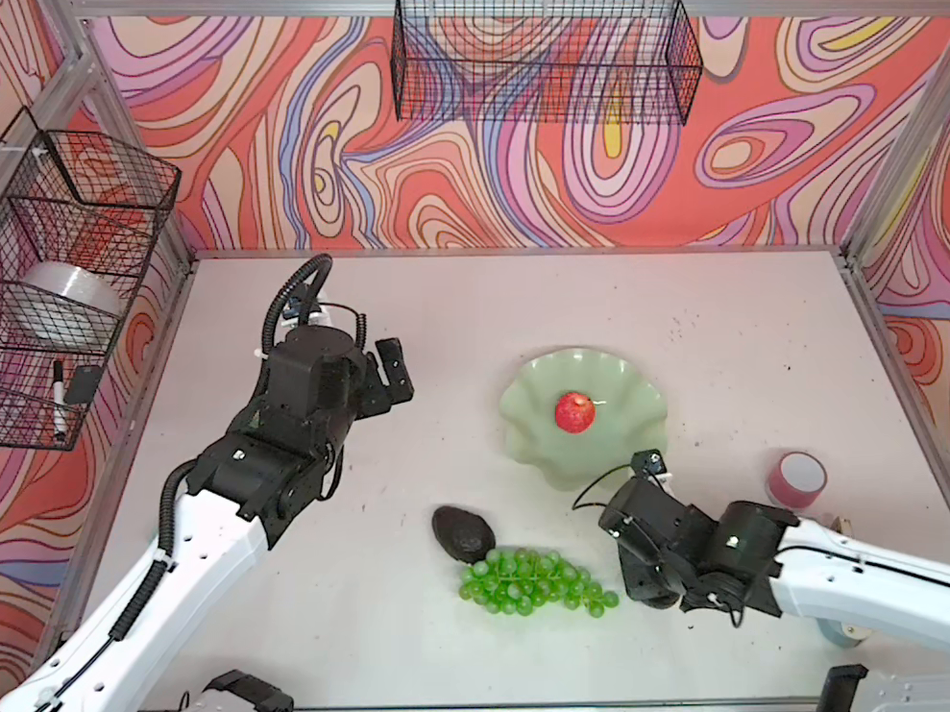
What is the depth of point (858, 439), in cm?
101.3
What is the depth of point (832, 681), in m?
0.70
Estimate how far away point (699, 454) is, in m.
0.99
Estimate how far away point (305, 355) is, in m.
0.56
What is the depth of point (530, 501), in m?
0.92
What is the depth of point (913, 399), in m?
1.11
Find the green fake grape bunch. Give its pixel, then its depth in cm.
(511, 581), 83.7 cm
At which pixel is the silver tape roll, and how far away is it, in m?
(92, 296), 0.748 m
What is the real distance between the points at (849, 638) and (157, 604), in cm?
73.8
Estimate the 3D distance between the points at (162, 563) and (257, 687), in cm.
28.3
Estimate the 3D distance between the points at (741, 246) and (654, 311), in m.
0.25
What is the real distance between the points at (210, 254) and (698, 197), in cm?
86.5
